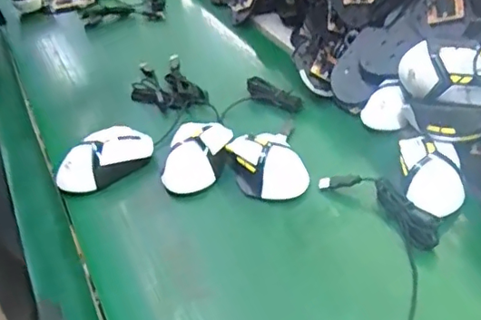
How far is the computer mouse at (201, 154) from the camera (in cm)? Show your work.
Opposite edges: (207, 122), (183, 196)
Physical size ≈ 9.4 cm
Size in the image = √((207 - 183)² + (196 - 122)²) = 78 px
Focal length ≈ 540 px
Distance = focal length × physical size / size in the image = 540 × 9.4 / 78 = 65.1 cm
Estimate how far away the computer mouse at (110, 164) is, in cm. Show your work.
Opposite edges: (56, 186), (147, 134)
Physical size ≈ 12.9 cm
Size in the image = √((147 - 56)² + (186 - 134)²) = 105 px
Distance = focal length × physical size / size in the image = 540 × 12.9 / 105 = 66.3 cm
